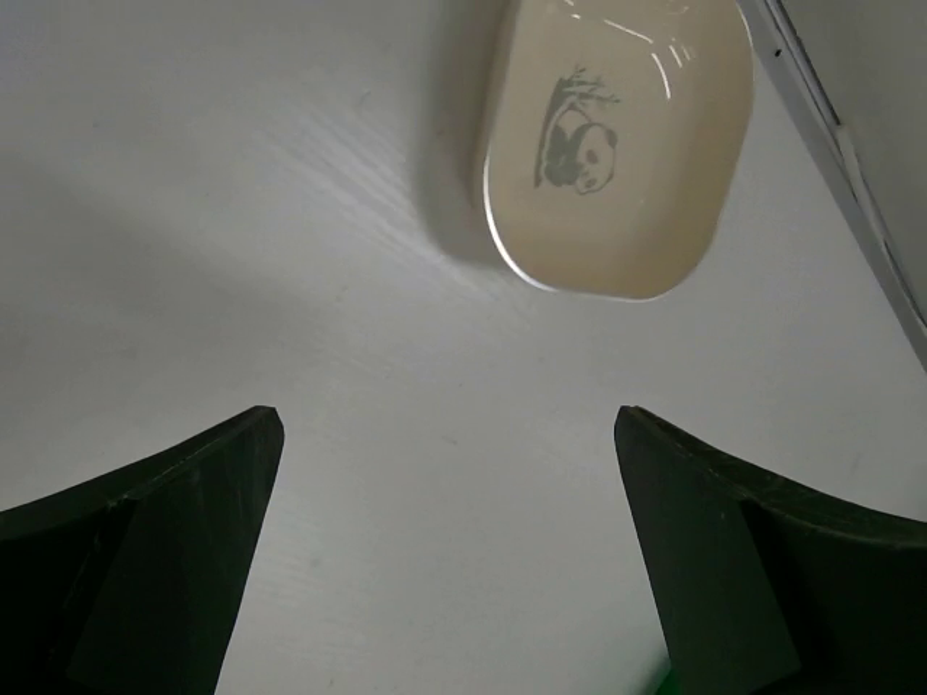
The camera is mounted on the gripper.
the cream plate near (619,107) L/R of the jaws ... right
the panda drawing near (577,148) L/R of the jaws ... right
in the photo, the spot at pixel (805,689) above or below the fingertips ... below
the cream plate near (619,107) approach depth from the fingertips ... 7.2 inches
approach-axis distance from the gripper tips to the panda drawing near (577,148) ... 6.5 inches
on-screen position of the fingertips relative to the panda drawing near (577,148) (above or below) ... below
